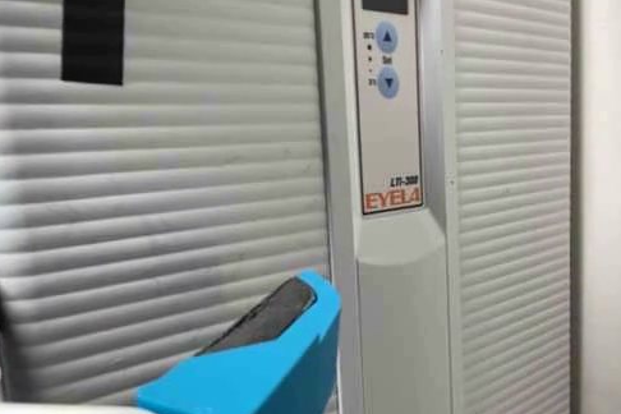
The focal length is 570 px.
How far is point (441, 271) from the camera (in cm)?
20.8
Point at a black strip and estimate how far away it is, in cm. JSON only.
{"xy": [95, 4], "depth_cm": 14.0}
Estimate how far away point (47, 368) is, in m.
0.143
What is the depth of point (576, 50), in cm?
24.6
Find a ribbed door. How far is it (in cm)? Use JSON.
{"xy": [150, 171], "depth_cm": 15.1}
